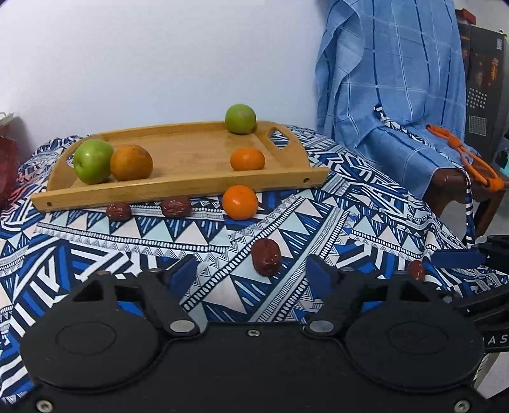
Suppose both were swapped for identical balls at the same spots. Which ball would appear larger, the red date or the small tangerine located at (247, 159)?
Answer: the red date
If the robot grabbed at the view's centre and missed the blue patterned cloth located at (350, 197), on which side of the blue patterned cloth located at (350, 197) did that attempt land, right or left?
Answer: left
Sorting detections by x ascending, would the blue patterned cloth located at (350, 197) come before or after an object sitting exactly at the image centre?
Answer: after
